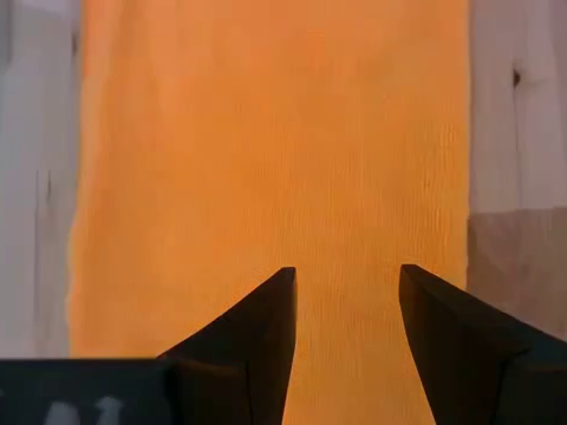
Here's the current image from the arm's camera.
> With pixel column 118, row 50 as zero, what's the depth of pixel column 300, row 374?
Roughly -6.6 centimeters
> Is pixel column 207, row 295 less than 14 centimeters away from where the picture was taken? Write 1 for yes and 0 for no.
0
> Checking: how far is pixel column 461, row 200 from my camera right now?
Roughly 14.3 centimeters
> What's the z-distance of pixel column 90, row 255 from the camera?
Roughly 21.9 centimeters
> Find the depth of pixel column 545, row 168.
Roughly 13.4 centimeters
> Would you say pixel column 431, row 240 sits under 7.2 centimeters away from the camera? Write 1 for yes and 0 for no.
0
